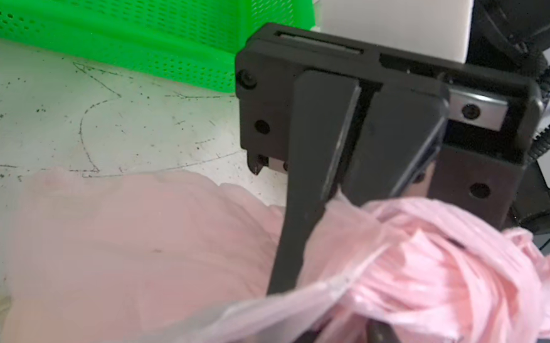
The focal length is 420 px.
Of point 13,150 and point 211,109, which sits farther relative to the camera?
point 211,109

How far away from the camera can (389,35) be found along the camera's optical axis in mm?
133

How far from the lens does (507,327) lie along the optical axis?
0.331ft

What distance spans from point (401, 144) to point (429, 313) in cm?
4.0

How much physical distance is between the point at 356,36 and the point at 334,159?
0.048 metres

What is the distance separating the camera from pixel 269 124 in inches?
6.08

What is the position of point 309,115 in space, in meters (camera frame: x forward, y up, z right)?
(0.122, 0.016, 0.010)

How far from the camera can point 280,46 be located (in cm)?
14.0

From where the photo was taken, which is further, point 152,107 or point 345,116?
point 152,107

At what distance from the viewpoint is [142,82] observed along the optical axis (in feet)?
1.362

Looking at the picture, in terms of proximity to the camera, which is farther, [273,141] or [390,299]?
[273,141]

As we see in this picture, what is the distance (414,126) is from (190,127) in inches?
13.15

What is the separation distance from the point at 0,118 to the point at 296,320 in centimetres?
34.5

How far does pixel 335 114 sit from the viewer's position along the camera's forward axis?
0.121m

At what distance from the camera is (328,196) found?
0.112m

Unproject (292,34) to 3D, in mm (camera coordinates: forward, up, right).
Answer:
(148, 47, 7)

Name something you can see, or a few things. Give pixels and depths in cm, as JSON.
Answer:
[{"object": "knot", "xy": [437, 278], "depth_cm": 9.7}, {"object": "green basket", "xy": [118, 34], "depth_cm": 31.2}]

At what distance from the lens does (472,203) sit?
5.87 inches
